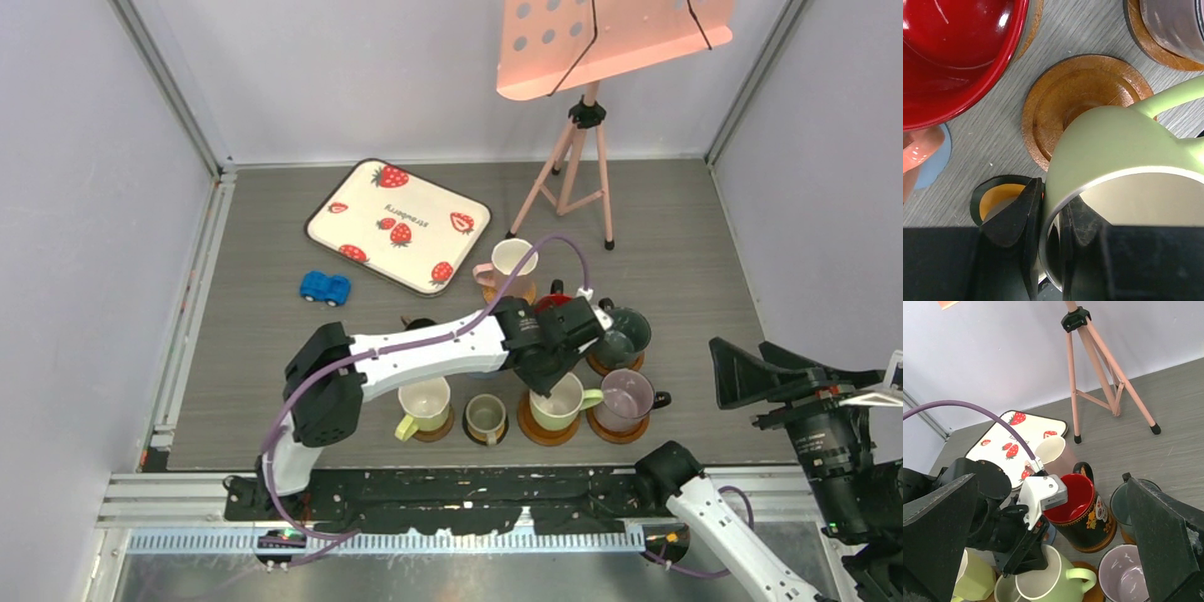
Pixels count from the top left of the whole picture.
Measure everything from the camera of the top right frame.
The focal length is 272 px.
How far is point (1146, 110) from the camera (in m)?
0.14
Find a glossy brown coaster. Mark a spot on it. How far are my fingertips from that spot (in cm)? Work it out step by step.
Where the fingertips would meet: pixel (1048, 184), depth ≈ 14.9 cm
Glossy brown coaster: pixel (1070, 94), depth ≈ 20.8 cm
Forward = object depth − fingertip depth = 20.8 − 14.9 = 5.9 cm
Right of the fingertips ≈ 1.6 cm
Down from the fingertips ≈ -6.2 cm
Total distance = √(forward² + right² + down²) = √(5.9² + 1.6² + (-6.2)²) = 8.7 cm
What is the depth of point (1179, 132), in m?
0.24
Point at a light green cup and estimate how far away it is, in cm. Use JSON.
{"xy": [1139, 157], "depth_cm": 9.8}
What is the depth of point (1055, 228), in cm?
11.6
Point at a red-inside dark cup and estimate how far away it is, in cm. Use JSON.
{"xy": [914, 56], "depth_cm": 16.5}
